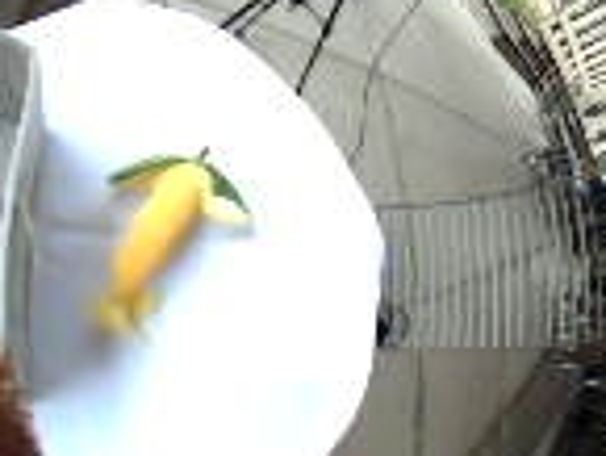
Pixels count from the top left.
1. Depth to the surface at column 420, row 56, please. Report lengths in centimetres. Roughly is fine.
The surface at column 420, row 56 is at a depth of 269 cm.
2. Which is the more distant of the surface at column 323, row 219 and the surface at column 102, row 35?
When the surface at column 323, row 219 and the surface at column 102, row 35 are compared by camera distance, the farther is the surface at column 323, row 219.
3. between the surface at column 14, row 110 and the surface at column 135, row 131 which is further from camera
Seen from the camera, of the surface at column 14, row 110 and the surface at column 135, row 131 the further one is the surface at column 135, row 131.
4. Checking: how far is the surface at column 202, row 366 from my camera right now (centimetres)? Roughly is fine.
Seen from the camera, the surface at column 202, row 366 lies at a depth of 37 cm.
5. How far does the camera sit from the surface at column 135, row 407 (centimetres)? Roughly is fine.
The estimated depth of the surface at column 135, row 407 from the camera is 31 cm.
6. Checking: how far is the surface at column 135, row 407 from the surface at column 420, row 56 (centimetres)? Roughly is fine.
In the real scene, the surface at column 135, row 407 and the surface at column 420, row 56 are separated by 328 cm, point to point.
